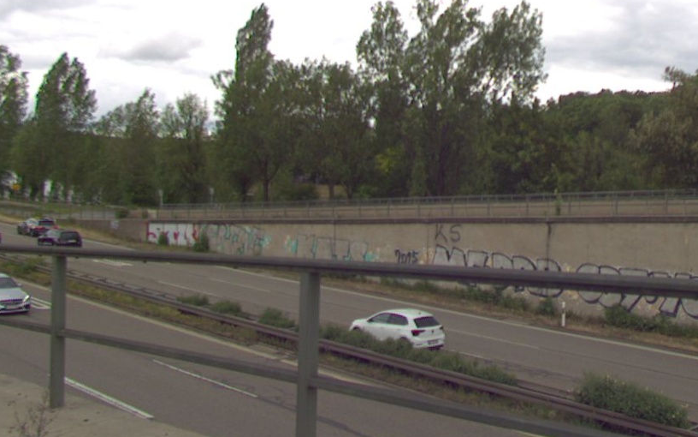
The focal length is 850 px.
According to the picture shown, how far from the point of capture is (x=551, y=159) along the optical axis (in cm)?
5468

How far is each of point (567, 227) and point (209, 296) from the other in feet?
61.6

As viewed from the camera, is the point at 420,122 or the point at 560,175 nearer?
the point at 560,175

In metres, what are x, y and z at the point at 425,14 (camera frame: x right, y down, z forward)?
(6.00, -15.47, 65.87)

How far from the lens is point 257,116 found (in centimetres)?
6607

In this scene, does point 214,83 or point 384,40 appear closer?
point 384,40

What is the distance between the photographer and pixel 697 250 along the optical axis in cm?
3441

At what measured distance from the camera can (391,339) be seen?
31.2 metres

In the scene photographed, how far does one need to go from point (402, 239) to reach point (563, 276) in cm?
1093

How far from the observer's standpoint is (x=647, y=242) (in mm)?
36113

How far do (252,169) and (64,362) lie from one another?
49.2m

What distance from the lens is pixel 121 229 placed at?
74.4m

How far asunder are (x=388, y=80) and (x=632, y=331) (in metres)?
31.7

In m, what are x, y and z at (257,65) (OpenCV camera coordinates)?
(-7.67, -12.61, 73.26)

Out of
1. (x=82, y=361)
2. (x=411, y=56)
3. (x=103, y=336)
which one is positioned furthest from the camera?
(x=411, y=56)

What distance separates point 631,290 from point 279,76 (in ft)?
149

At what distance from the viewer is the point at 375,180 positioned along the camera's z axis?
7820cm

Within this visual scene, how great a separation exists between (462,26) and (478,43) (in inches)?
83.0

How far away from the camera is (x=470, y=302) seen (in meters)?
43.6

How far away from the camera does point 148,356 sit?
101 ft

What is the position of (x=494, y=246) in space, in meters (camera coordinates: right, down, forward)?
(7.41, 1.38, 42.70)

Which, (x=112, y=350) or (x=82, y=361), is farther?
(x=112, y=350)

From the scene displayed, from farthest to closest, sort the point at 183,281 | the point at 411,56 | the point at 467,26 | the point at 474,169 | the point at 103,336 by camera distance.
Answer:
the point at 411,56 → the point at 474,169 → the point at 467,26 → the point at 183,281 → the point at 103,336
